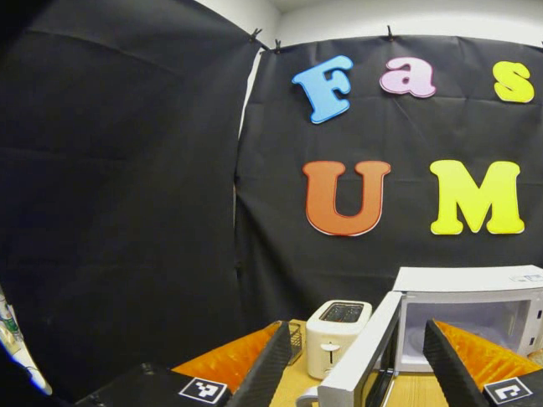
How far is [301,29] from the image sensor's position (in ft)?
3.68

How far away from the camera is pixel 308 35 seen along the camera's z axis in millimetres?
1091

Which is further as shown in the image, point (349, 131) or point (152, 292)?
point (349, 131)

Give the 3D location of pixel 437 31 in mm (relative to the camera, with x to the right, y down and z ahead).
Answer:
(635, -906, 792)

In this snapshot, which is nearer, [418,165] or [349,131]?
[418,165]

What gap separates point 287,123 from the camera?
3.295 ft

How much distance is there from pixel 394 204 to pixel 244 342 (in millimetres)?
783

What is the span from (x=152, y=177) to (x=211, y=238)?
12.12 inches

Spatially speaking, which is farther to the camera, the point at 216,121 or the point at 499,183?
the point at 216,121

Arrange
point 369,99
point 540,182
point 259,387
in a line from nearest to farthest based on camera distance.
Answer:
point 259,387, point 540,182, point 369,99

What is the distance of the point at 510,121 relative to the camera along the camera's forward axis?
0.61 m

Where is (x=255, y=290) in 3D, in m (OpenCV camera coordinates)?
(-0.075, 0.361, 0.963)

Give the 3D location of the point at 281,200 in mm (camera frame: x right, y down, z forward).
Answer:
(36, -12, 949)

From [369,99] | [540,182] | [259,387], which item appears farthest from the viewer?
[369,99]

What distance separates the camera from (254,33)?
103.0 centimetres

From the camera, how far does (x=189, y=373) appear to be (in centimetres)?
8.7

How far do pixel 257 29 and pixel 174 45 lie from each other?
485mm

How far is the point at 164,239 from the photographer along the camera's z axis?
2.612ft

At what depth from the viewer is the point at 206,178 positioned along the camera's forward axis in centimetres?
92.0

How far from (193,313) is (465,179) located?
3.402ft

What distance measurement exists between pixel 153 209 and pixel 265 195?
40.2 centimetres

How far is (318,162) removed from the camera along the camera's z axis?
0.93m

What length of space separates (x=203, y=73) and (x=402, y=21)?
0.92 meters
